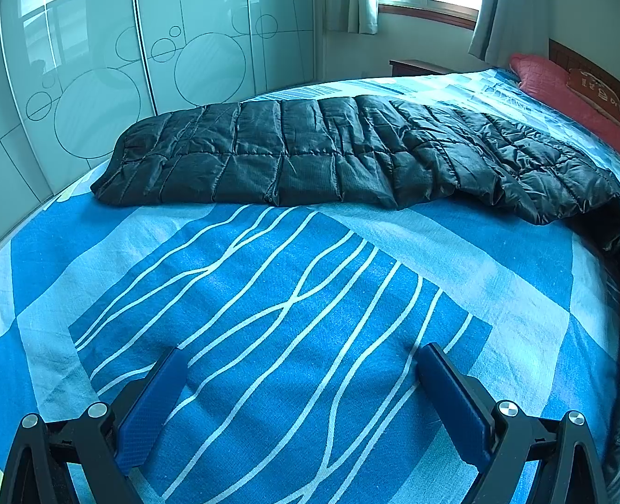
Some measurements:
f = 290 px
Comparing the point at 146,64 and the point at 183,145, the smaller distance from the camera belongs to the point at 183,145.
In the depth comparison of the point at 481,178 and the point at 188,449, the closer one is the point at 188,449.
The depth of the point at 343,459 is 2.8 inches.
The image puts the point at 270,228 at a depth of 5.6 inches.
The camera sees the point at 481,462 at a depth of 1.9 inches.
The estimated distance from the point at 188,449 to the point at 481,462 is 3.6 inches.
